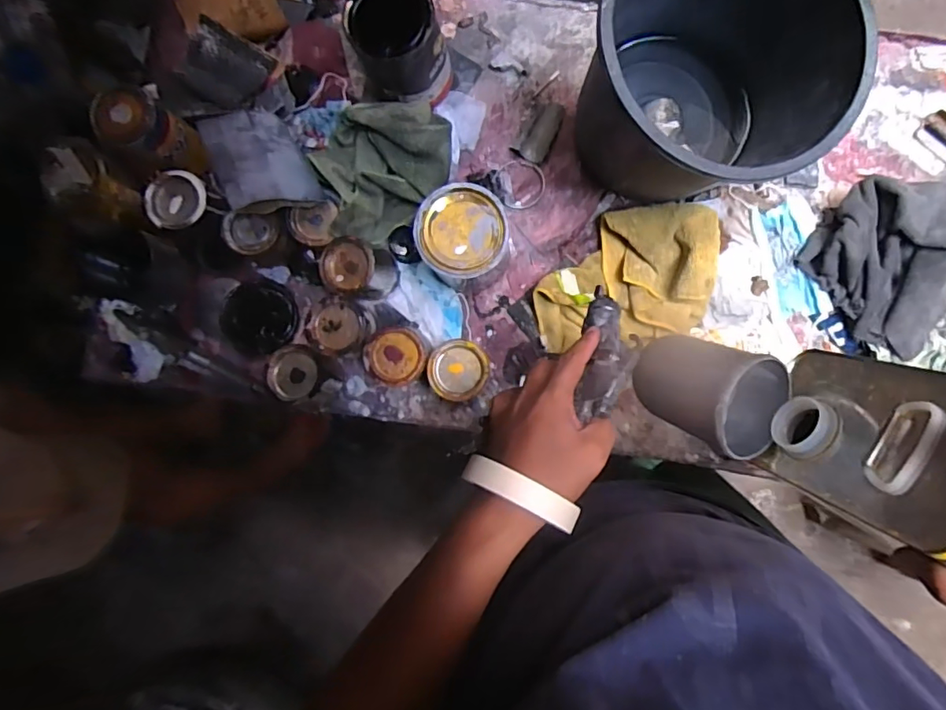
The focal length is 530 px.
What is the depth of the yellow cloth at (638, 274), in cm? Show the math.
Edges: (536, 284), (715, 283)
True size ≈ 22.8 cm
Apparent size = √((715 - 536)² + (284 - 283)²) = 179 px
Distance from the camera = focal length × true size / apparent size = 530 × 22.8 / 179 = 67.5 cm
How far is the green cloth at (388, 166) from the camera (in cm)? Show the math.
Edges: (307, 156), (451, 156)
True size ≈ 18.7 cm
Apparent size = 451 - 307 = 144 px
Distance from the camera = focal length × true size / apparent size = 530 × 18.7 / 144 = 68.8 cm
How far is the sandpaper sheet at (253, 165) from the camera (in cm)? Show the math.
Edges: (196, 123), (323, 199)
True size ≈ 17.7 cm
Apparent size = √((323 - 196)² + (199 - 123)²) = 148 px
Distance from the camera = focal length × true size / apparent size = 530 × 17.7 / 148 = 63.4 cm
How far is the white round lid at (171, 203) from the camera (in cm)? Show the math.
Edges: (143, 199), (207, 199)
True size ≈ 7.9 cm
Apparent size = 207 - 143 = 64 px
Distance from the camera = focal length × true size / apparent size = 530 × 7.9 / 64 = 65.4 cm
